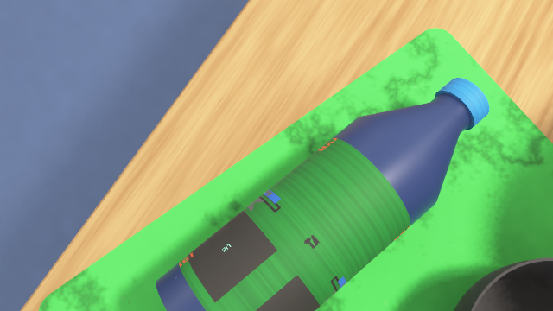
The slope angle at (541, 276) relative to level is 72°.
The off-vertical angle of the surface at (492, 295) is 90°.
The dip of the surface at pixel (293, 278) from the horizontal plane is 22°.
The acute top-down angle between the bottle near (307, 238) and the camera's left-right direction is 40°.
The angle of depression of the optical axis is 75°.
